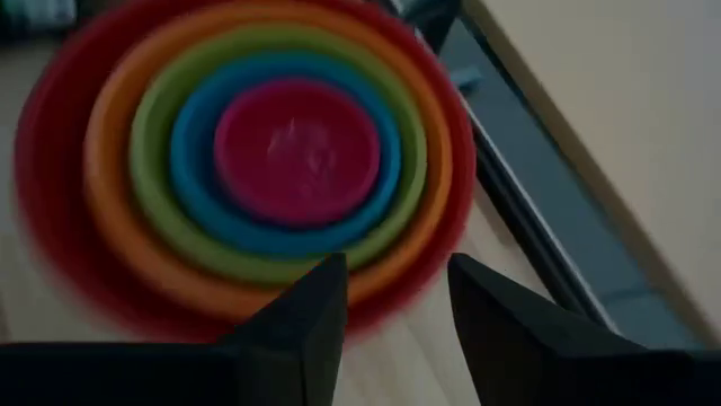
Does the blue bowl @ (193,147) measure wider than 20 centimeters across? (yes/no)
No
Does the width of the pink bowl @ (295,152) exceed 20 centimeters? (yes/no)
No
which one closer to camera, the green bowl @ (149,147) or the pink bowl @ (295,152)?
The green bowl
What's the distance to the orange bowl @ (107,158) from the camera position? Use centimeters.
21.0 centimeters
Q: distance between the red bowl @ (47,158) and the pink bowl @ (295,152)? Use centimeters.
14.2 centimeters
